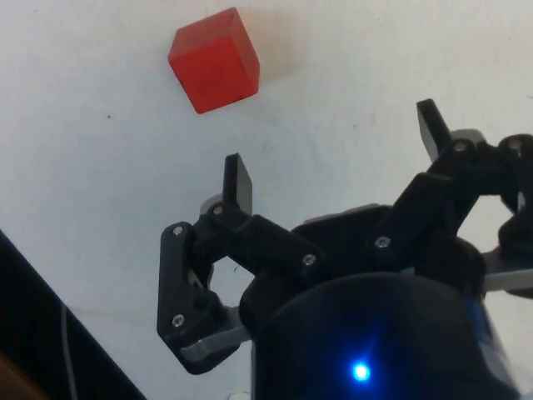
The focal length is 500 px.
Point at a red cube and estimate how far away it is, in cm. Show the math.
Location: (214, 60)
Endpoints: (197, 21), (231, 103)
Size in pixels = sqrt((231 - 197)**2 + (103 - 21)**2) = 89 px
Actual size ~ 6.7 cm
Depth = focal length * actual size / size in pixels = 500 * 6.7 / 89 = 37.6 cm
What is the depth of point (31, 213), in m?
0.531
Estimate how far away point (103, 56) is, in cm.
40.8
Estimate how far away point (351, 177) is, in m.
0.484
